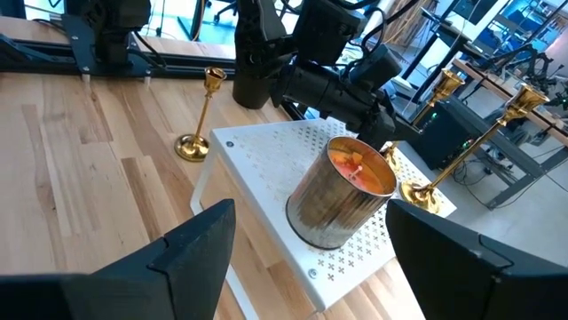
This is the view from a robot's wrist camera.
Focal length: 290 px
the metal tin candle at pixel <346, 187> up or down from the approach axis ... down
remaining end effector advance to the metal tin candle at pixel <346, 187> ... 11.9 centimeters
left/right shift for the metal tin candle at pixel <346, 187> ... right: 3.6 centimeters
